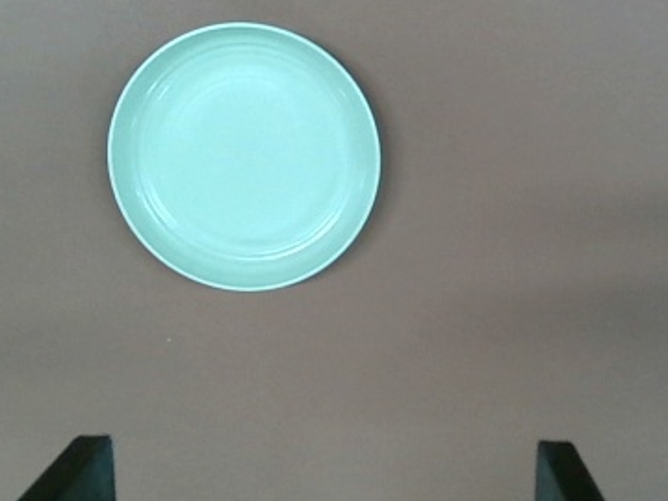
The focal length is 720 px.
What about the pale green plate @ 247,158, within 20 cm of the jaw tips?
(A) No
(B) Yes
(A)
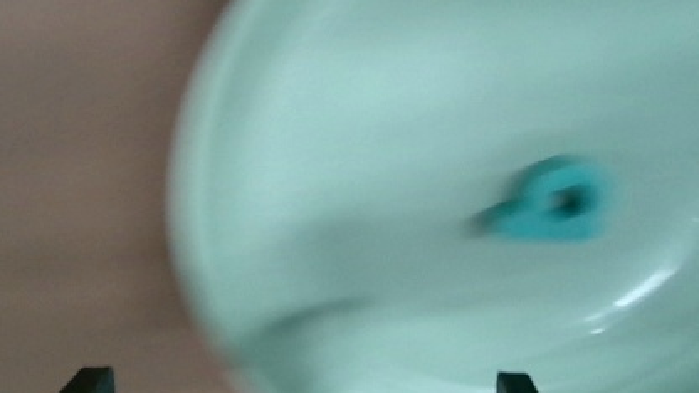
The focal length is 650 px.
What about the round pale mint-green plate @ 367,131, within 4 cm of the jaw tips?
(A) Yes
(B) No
(B)
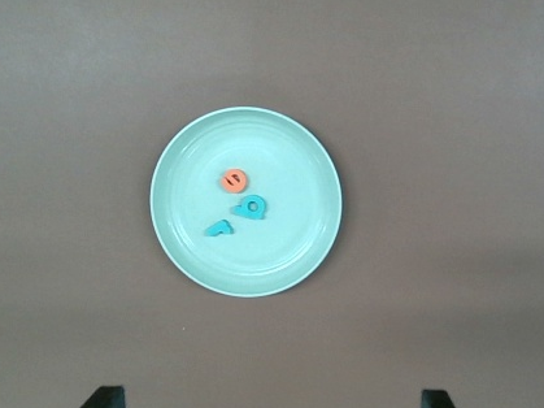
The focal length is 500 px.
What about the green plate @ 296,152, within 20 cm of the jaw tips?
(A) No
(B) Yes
(A)
